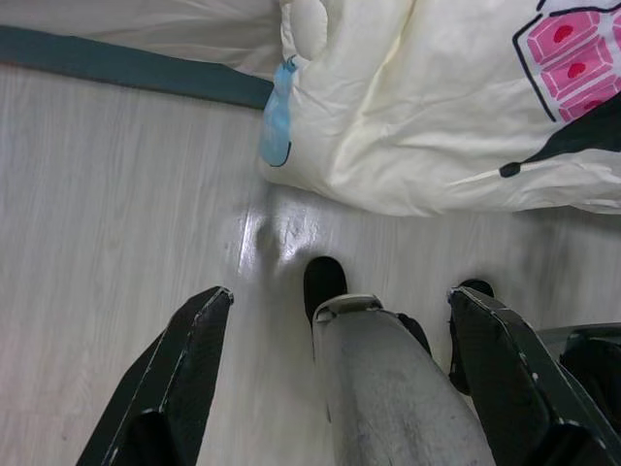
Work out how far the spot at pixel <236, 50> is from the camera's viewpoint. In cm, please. 38.8
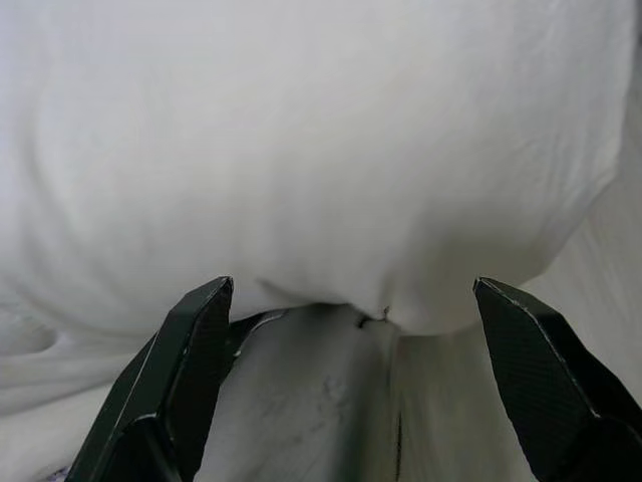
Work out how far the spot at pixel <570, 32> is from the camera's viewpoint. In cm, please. 11.2
